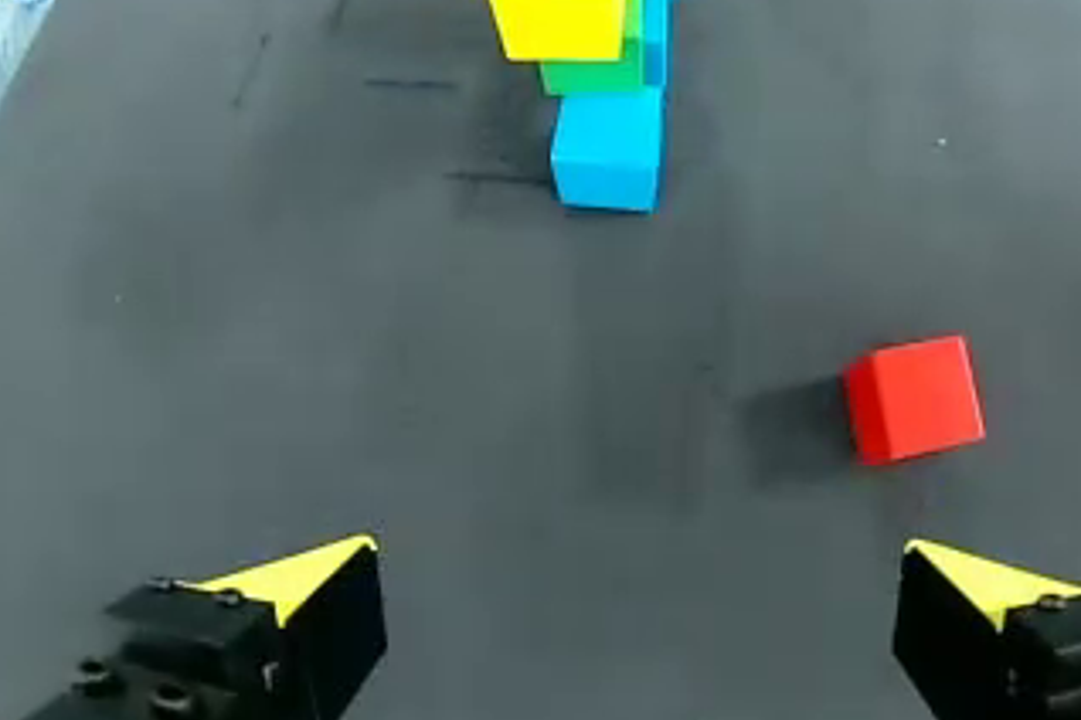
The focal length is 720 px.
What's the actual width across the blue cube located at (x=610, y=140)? Best guess: 0.032m.
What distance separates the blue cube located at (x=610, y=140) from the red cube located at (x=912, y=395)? Roughly 0.113m in a straight line.
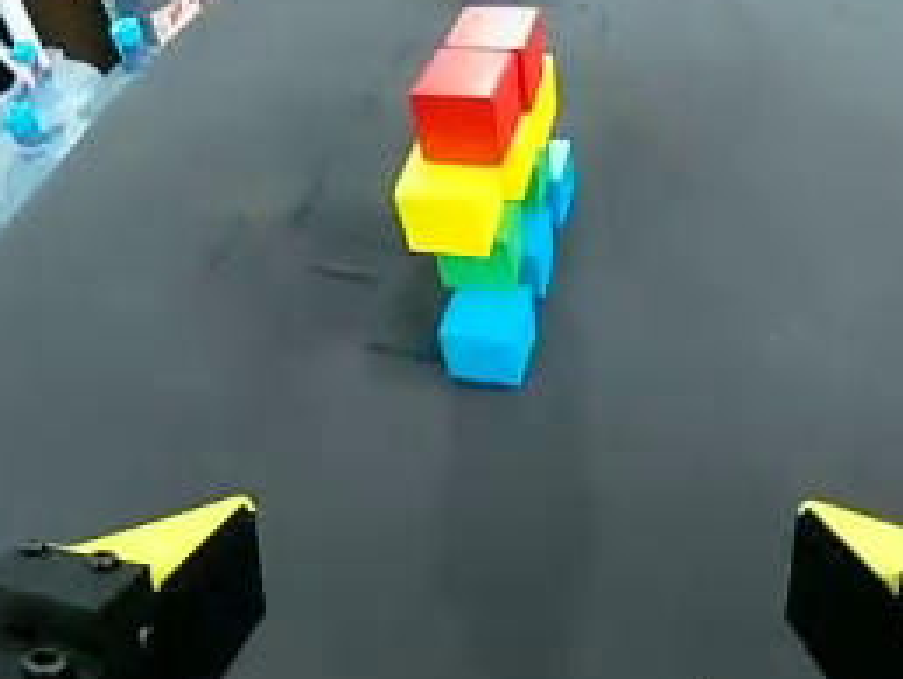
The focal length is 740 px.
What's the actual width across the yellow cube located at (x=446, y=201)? Best guess: 0.037m.
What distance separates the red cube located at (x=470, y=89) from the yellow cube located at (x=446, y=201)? Roughly 0.039m in a straight line.
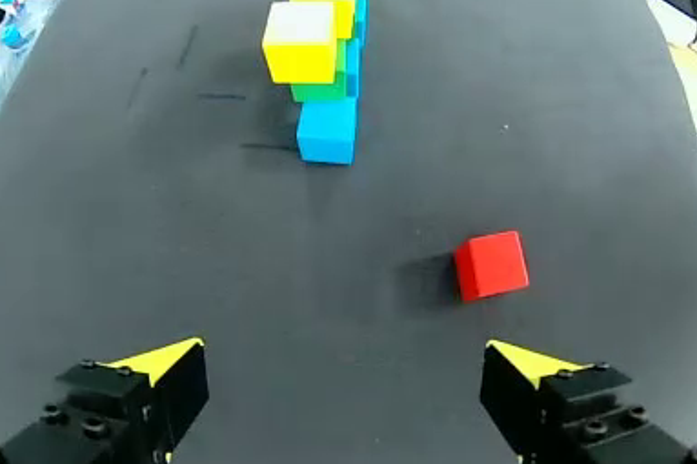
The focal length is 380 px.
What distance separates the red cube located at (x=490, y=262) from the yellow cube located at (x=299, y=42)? Roughly 0.142m in a straight line.
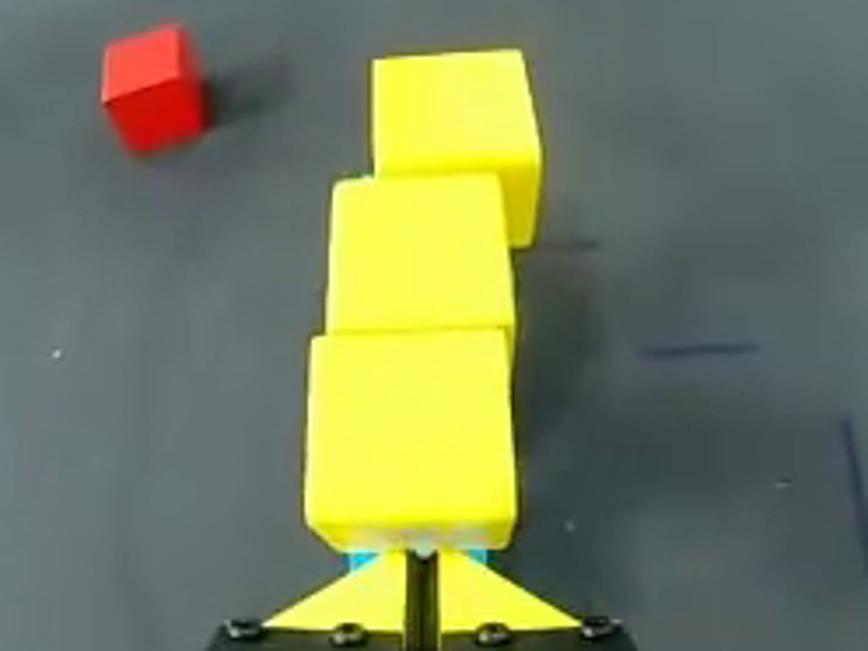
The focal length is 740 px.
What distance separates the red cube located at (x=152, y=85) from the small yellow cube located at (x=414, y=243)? Roughly 0.160m in a straight line.
